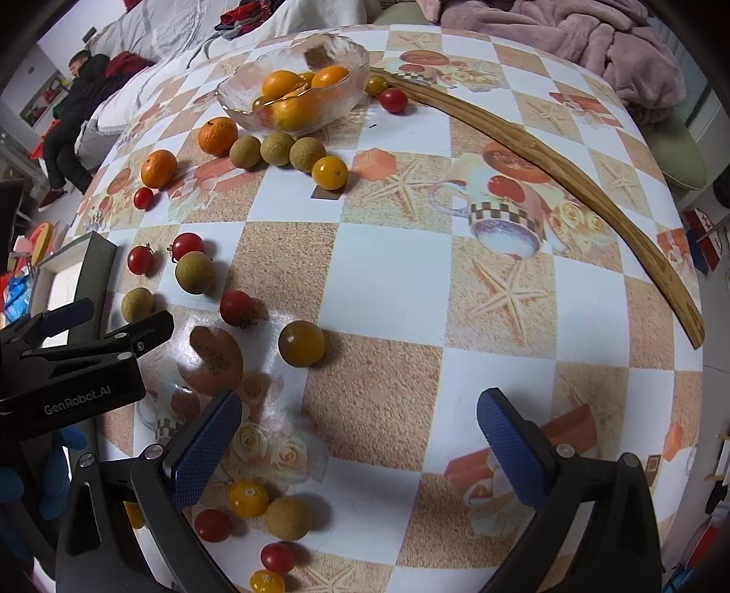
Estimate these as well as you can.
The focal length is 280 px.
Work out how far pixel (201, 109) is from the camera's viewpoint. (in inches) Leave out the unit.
9.1
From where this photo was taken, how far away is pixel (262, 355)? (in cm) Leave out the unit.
14.5
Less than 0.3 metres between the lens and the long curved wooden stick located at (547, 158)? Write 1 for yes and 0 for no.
1
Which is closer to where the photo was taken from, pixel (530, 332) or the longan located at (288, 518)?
longan located at (288, 518)
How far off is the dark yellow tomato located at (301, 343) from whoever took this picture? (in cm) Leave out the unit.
12.5
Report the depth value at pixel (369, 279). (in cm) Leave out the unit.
14.7
